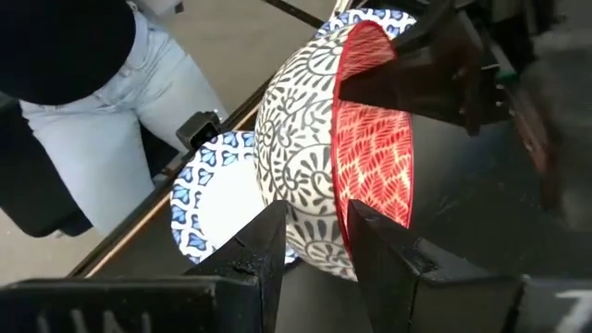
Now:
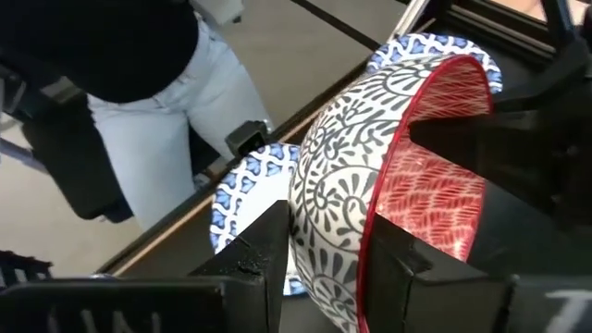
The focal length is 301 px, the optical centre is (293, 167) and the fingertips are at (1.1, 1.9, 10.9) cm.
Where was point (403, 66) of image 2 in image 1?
[318, 46]
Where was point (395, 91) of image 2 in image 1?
[319, 72]
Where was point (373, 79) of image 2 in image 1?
[296, 65]
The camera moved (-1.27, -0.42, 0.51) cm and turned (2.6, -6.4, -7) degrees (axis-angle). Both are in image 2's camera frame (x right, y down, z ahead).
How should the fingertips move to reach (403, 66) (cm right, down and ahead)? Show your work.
Match in image 1: (318, 46)
Lens distortion: small
Without the rotation = (318, 46) rotated by (-2.6, 6.4, 7) degrees = (365, 66)
Shift in x = 365 - 403 = -38 px
Pixels from centre = 365 - 293 = 72 px
Depth = (focal length * move right - pixels from centre * move ahead) / shift = (301 * (-1.27) - 72 * 0.51) / (-38) = (-382.27 - 36.72) / (-38) = -418.99 / (-38) = 11.0 cm
Right of the camera = (x - centre x) * depth / focal length = (403 - 293) * 11.0 / 301 = 4.0 cm
Down from the camera = (y - centre y) * depth / focal length = (66 - 167) * 11.0 / 301 = -3.7 cm
Offset = (right, down, depth) - fingertips = (4.0, -3.7, 11.0) - (1.1, 1.9, 10.9) = (2.9, -5.6, 0.1) cm
Would closing now pinch that exact spot? no
